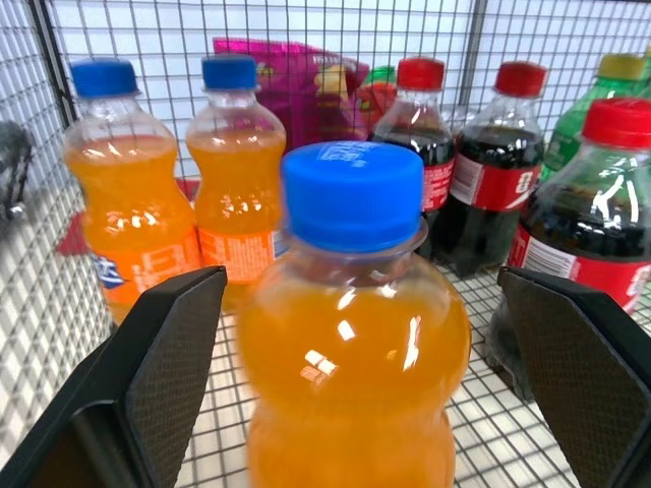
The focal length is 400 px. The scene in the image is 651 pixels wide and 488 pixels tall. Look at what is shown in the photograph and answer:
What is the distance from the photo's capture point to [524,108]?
269 mm

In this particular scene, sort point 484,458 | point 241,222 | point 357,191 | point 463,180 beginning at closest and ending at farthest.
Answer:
point 357,191 → point 484,458 → point 241,222 → point 463,180

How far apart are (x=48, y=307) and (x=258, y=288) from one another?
0.815 feet

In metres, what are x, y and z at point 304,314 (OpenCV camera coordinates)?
(-0.005, 0.015, 0.087)

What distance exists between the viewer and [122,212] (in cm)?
21.8

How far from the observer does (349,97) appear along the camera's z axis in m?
0.370

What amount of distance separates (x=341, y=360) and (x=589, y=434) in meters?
0.046

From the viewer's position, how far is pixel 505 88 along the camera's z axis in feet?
0.873

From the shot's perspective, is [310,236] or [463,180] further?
[463,180]

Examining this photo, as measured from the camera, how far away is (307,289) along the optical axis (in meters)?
0.090

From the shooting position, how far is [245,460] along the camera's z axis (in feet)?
0.627

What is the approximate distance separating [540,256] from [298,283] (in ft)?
0.486

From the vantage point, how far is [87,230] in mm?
224

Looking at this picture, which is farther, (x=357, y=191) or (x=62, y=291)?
(x=62, y=291)

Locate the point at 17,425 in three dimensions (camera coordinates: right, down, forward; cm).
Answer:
(-15.6, 9.2, 20.2)

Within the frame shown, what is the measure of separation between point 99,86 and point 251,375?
0.585 ft

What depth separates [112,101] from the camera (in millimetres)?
203
